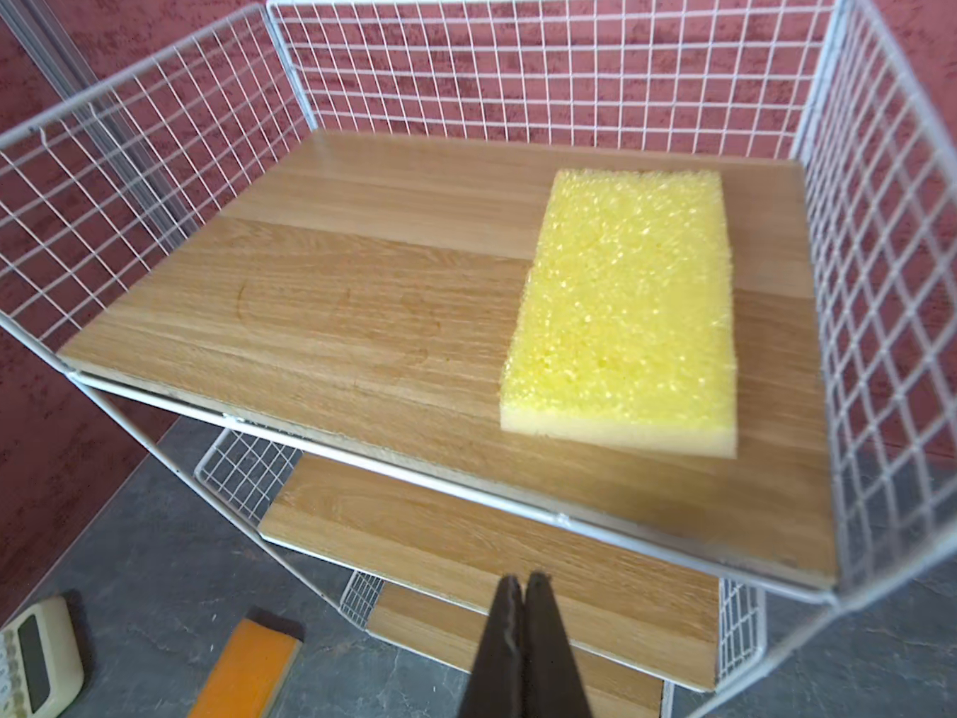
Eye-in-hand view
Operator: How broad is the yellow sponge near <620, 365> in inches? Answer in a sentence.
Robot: Edge to edge, the yellow sponge near <620, 365> spans 2.5 in.
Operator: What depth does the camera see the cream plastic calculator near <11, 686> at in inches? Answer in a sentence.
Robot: From the viewpoint of this photo, the cream plastic calculator near <11, 686> is 19.1 in away.
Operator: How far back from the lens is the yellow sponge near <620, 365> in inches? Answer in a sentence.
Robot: The depth of the yellow sponge near <620, 365> is 5.4 in.
